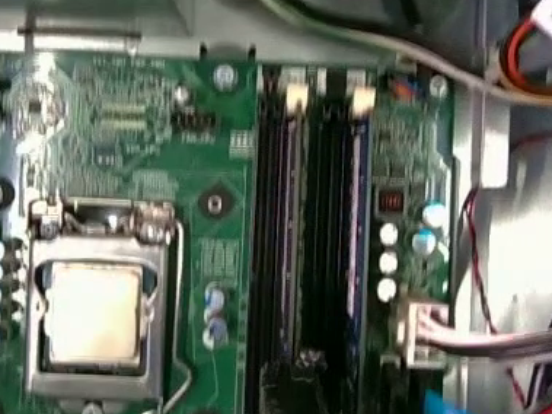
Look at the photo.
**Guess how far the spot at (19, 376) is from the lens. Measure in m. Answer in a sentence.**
The depth is 0.198 metres.

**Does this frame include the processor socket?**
yes

